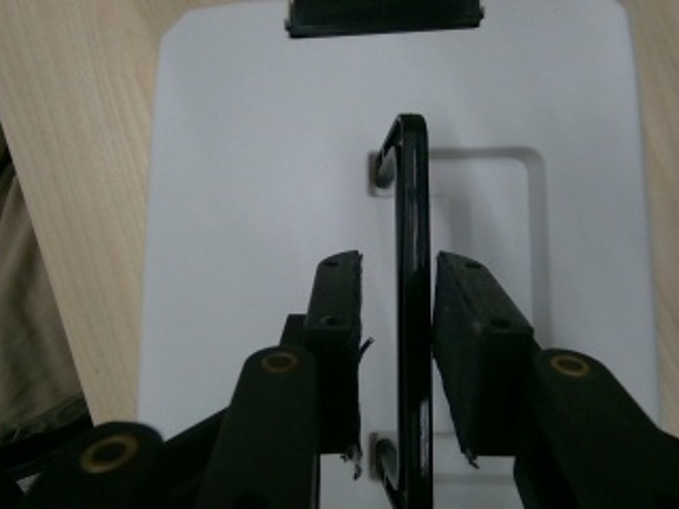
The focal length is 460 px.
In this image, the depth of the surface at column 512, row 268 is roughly 15.5 cm.
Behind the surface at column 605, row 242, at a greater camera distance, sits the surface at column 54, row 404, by 16.7 cm.
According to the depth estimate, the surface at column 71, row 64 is 20.8 cm from the camera.
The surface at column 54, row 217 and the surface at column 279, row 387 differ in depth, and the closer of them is the surface at column 279, row 387.
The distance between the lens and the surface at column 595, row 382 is 6.6 cm.
